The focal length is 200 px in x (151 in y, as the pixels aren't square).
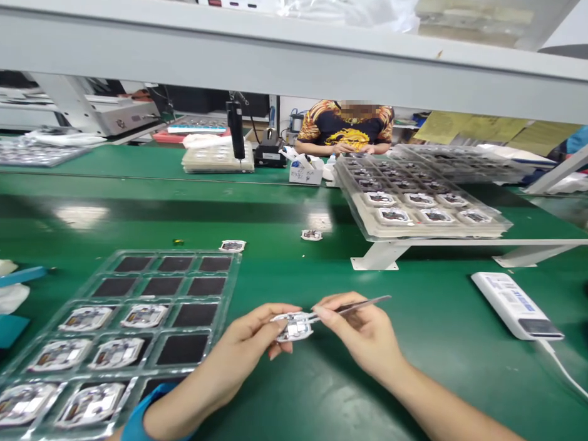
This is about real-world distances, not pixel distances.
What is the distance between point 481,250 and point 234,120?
793 millimetres

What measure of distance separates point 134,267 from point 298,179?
0.544m

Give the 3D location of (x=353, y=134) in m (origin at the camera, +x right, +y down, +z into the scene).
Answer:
(0.318, -0.613, 1.040)

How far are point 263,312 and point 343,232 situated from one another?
1.069 ft

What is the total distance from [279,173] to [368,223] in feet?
1.793

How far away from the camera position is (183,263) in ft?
1.347

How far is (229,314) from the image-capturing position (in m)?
0.328

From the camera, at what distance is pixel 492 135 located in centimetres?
55.4

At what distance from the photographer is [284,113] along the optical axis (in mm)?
2375

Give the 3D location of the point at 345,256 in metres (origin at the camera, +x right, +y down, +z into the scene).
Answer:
(0.115, 0.105, 0.437)

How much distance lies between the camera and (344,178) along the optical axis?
0.404m

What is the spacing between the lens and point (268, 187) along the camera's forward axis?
0.769 meters

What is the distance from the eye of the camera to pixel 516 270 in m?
0.420

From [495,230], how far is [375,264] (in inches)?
8.15

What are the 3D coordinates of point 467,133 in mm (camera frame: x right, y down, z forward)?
(518, -346, 551)

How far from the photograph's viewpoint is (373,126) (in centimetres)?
103.9

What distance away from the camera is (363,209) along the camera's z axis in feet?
1.042
